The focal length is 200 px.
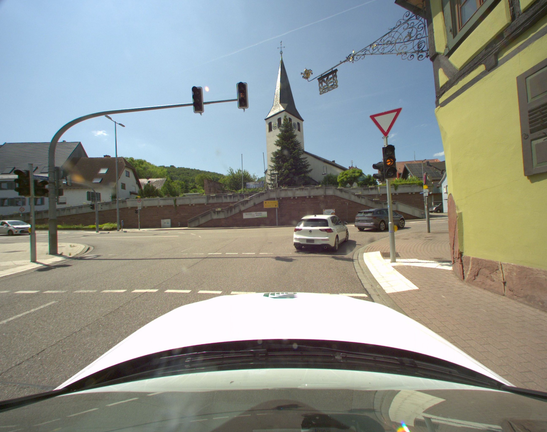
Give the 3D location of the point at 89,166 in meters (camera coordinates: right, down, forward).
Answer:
(-36.10, -9.20, 39.38)

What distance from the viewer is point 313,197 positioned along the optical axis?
97.1 ft

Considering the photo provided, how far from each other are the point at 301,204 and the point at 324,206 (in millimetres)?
3288

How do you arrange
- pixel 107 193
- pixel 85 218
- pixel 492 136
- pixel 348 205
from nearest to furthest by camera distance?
pixel 492 136
pixel 348 205
pixel 85 218
pixel 107 193

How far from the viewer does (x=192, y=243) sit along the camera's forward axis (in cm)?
1130

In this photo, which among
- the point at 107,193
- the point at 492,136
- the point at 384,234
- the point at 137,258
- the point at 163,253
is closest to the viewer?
the point at 492,136

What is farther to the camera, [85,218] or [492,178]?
[85,218]

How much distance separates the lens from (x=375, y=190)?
3183cm

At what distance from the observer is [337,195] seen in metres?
29.4

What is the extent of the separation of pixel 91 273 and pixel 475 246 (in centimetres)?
908

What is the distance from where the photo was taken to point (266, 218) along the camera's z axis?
1168 inches

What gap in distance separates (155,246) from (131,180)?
41267mm

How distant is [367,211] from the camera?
14280 millimetres

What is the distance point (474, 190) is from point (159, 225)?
36.7 meters

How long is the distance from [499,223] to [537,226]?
47 centimetres

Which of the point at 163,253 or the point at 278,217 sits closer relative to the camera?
the point at 163,253

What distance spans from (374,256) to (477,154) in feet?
13.5

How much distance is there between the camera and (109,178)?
37.6 metres

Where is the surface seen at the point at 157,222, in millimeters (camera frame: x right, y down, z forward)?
(-19126, 1223, 32592)

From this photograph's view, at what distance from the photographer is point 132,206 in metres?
32.1

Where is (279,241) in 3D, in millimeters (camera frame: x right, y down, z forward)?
(130, 1421, 10918)

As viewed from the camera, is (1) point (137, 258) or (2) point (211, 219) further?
(2) point (211, 219)

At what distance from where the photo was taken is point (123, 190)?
132 feet
